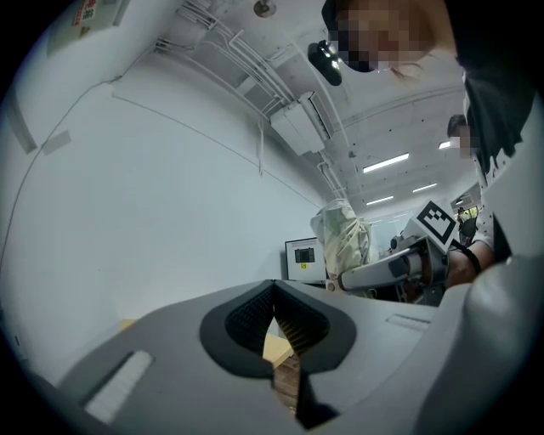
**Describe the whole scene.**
A fisheye view looks out over a dark gripper and a pale grey surface in a white room with pipes and lights along the ceiling. A person leans in at the upper right, and a device with a black-and-white square marker is on the right. A plastic-covered object and a white box-like unit with a dark panel can be seen further back.

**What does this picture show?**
It shows a gripper's wide-angle view of a white indoor workspace, with a person leaning in and equipment nearby.

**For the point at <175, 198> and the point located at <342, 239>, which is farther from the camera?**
The point at <175, 198>, by depth.

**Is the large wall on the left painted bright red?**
No, it's white.

